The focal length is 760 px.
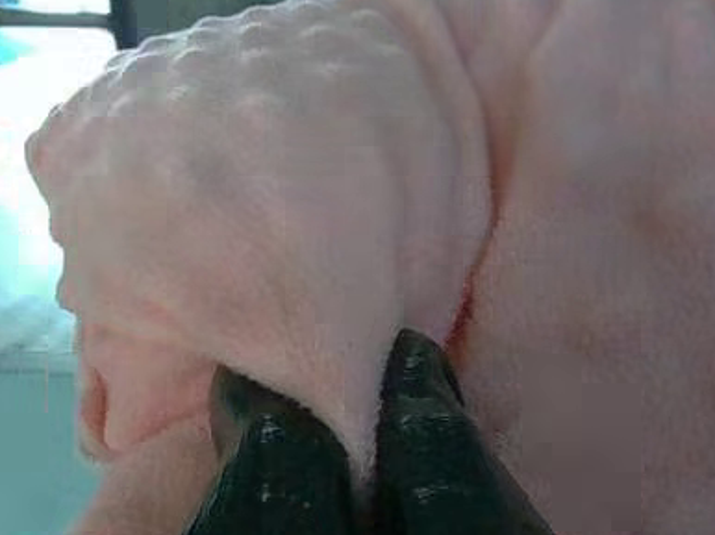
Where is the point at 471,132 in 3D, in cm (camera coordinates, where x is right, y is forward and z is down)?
(1.6, 11.3, -1.9)

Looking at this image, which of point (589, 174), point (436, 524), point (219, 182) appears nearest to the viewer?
point (436, 524)

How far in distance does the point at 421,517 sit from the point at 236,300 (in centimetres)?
3.3

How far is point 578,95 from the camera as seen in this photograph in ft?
0.396

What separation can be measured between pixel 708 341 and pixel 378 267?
43mm

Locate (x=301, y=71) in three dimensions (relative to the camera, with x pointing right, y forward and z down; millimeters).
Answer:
(-9, 114, -29)

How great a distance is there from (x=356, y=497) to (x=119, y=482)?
3.7 centimetres

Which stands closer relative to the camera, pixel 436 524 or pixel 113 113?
pixel 436 524

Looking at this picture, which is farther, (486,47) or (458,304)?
(486,47)

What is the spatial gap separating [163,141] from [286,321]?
39 millimetres

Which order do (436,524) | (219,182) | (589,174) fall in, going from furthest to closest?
1. (589,174)
2. (219,182)
3. (436,524)

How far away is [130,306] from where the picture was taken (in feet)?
0.312

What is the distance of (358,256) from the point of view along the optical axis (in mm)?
86

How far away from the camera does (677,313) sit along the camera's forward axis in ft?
0.327

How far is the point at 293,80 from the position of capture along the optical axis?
11.1cm

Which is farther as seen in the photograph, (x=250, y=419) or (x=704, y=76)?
(x=704, y=76)

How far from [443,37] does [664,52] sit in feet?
0.111

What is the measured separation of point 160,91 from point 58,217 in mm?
27

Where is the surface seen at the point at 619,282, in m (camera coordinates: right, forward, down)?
(0.034, 0.103, 0.002)

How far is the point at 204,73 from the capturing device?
0.120 m

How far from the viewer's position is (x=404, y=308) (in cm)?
9.1

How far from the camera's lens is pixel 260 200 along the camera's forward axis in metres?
0.089

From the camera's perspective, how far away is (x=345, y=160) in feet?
0.317
